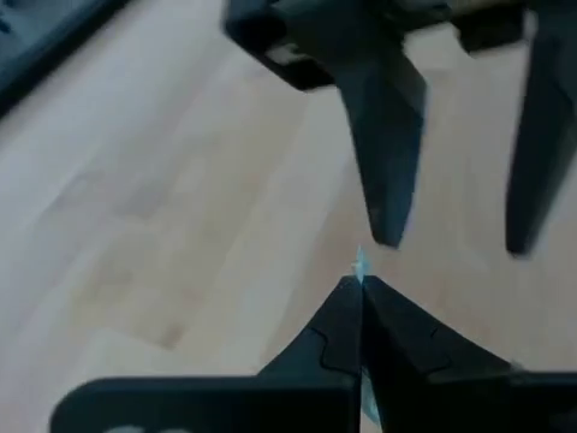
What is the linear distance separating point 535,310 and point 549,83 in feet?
0.436

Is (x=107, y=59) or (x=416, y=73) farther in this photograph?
(x=107, y=59)

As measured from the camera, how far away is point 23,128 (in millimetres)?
340

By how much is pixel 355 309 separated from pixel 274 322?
12.6 cm

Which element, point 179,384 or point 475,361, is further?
point 475,361

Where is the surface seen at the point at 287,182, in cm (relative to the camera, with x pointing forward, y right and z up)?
(25.3, 0.0, 2.2)

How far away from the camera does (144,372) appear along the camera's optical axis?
19.9 cm

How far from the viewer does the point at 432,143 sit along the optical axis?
250mm

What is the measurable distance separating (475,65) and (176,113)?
234 mm

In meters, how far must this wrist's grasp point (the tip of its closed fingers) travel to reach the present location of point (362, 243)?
0.111

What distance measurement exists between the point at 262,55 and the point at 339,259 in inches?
4.35

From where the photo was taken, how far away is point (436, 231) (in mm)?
212

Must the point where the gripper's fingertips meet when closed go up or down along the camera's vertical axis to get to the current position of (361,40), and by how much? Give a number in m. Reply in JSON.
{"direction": "up", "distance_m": 0.073}

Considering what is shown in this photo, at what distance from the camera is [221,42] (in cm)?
36.2

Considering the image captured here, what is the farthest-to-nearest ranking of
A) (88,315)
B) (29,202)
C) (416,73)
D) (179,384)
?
(29,202)
(88,315)
(416,73)
(179,384)

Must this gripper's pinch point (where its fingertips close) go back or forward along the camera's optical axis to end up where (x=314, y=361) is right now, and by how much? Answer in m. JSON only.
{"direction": "back", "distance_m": 0.047}

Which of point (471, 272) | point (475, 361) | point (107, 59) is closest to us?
point (475, 361)

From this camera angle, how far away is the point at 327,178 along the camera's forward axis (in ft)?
0.817

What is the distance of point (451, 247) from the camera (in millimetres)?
206

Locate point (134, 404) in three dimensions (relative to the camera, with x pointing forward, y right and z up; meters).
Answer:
(0.036, -0.014, -0.017)

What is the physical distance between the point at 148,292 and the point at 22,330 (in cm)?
7.2

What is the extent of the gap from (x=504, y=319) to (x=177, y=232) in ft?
0.621

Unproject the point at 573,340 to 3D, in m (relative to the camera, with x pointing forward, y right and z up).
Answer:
(0.167, 0.131, -0.057)

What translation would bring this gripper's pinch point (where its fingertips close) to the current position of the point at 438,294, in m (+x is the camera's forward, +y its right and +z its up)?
(0.084, 0.057, -0.019)

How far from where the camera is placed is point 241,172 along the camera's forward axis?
0.266m

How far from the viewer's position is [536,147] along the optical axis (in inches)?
3.47

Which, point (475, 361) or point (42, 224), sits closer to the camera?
point (475, 361)
